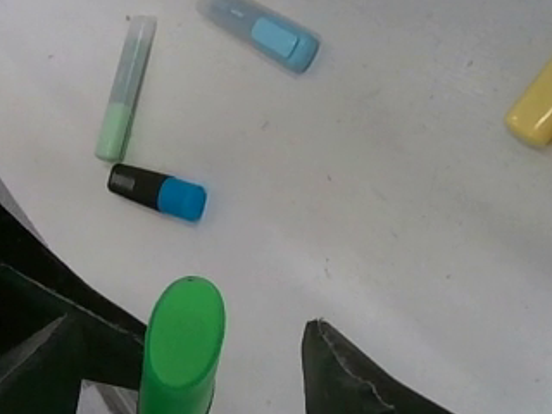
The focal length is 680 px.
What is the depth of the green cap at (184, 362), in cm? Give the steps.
True size ≈ 1.4 cm
Edges: (144, 354), (217, 369)
Size in the image = √((217 - 144)² + (369 - 354)²) = 75 px
Distance from the camera = focal length · true size / size in the image = 680 · 1.4 / 75 = 12.7 cm
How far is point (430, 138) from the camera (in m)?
0.358
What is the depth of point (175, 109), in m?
0.509
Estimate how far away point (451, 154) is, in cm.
34.8
